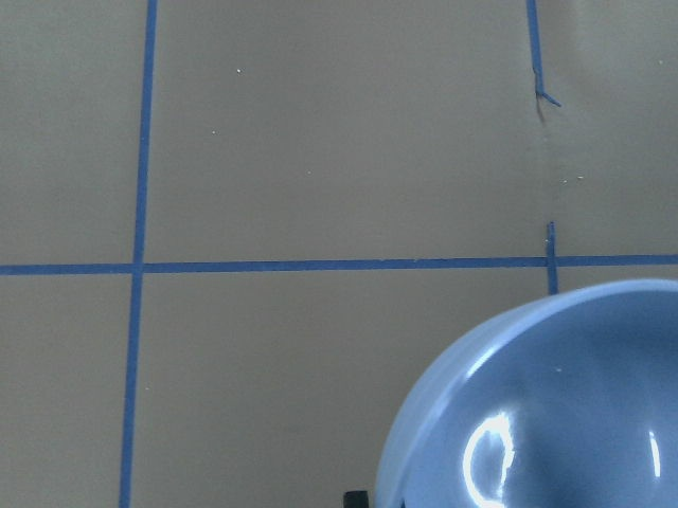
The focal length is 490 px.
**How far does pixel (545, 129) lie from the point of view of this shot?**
About 497 mm.

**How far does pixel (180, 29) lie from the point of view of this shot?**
About 508 mm.

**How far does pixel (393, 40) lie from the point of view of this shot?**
About 507 mm.

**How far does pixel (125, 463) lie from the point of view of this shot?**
About 448 mm.

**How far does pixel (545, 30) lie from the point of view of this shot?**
About 510 mm.

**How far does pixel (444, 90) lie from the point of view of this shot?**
About 501 mm.

